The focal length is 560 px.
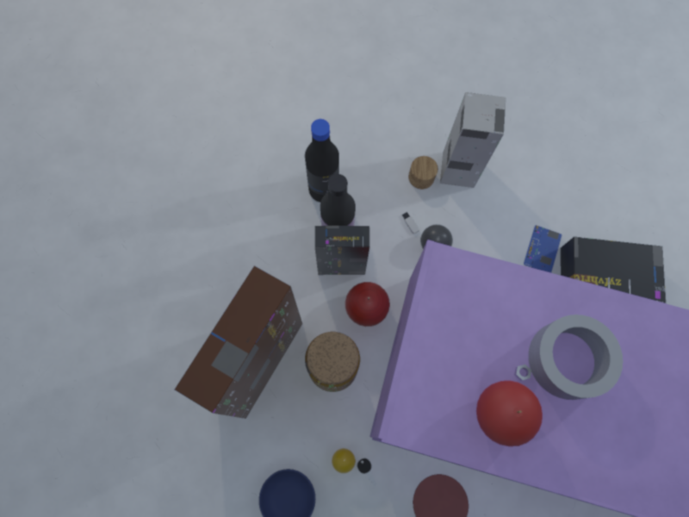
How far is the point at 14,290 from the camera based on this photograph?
3.368ft

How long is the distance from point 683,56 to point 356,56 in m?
0.697

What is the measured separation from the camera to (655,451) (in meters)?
0.751

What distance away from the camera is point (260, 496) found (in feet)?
2.975

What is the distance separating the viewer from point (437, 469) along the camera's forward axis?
0.944 metres

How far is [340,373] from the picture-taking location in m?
0.862

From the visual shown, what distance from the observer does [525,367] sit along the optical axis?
2.532 ft

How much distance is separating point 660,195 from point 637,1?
46.6 centimetres

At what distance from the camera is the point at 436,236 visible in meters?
1.005

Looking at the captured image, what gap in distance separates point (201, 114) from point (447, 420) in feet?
2.528

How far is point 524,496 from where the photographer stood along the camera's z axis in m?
0.933

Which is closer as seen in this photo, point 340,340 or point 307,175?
point 340,340

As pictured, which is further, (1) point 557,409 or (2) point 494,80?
(2) point 494,80

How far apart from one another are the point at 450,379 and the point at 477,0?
0.879 metres

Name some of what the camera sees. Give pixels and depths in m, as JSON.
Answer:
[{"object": "bottle", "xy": [320, 159], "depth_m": 0.933}, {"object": "box", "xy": [244, 347], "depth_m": 0.729}, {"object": "key", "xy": [366, 470], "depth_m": 0.939}, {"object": "jar", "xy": [332, 361], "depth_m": 0.867}]

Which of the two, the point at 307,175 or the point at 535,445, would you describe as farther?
the point at 307,175

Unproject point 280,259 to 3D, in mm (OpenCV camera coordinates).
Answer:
(-120, 2, 1050)

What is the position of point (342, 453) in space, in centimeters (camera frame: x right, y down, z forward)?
(-0.4, 31.9, 91.5)
